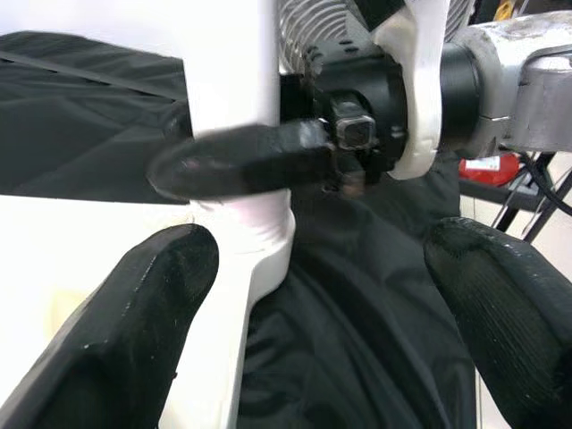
(1) Judging from the image, how far is the surface at (256, 58) from the surface at (468, 297)?
Solution: roughly 112 millimetres
(2) How far off is the surface at (41, 174) from whoever took this picture?
Solution: roughly 300 millimetres
(3) Quick check: how far is the surface at (460, 300) from the surface at (504, 75)?
Solution: roughly 96 millimetres
(4) i need the depth for the surface at (460, 300)
Solution: roughly 80 millimetres
(5) Could you figure out which of the surface at (262, 47) and the surface at (501, 313) is farther away?
Solution: the surface at (262, 47)
